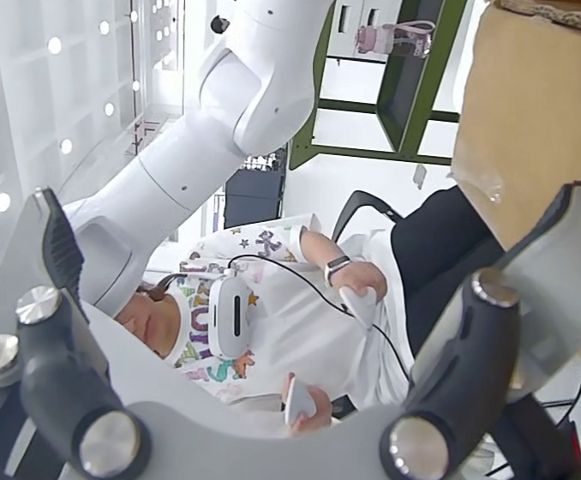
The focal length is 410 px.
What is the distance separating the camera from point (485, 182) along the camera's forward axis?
0.24 metres

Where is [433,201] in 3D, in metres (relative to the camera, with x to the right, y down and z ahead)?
(0.302, -0.082, 0.882)

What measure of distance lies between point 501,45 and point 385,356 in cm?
71.9

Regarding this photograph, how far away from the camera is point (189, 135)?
0.46 meters

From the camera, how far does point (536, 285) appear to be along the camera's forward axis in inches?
3.09

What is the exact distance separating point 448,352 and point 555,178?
14.5 cm

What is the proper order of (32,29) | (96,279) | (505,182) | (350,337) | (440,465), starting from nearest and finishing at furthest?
(440,465), (505,182), (96,279), (350,337), (32,29)

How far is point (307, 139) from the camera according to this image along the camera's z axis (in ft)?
3.75

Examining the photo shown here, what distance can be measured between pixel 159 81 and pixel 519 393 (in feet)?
25.64

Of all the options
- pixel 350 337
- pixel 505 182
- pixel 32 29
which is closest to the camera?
pixel 505 182

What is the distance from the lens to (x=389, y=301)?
86.6 cm

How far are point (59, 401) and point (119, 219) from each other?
43.7 centimetres

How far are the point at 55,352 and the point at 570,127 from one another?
198 mm

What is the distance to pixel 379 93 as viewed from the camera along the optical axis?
132.6cm

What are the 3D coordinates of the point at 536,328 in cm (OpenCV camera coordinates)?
(4.6, 1.7, 7.9)

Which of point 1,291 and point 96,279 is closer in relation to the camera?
point 1,291

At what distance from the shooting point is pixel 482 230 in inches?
29.61

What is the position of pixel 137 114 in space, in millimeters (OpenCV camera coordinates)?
(-2827, -2257, 7090)

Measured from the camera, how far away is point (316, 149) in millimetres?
1167

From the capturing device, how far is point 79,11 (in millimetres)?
5344

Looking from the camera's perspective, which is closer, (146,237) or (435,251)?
(146,237)

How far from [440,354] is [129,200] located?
44.9 cm

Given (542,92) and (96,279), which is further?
(96,279)
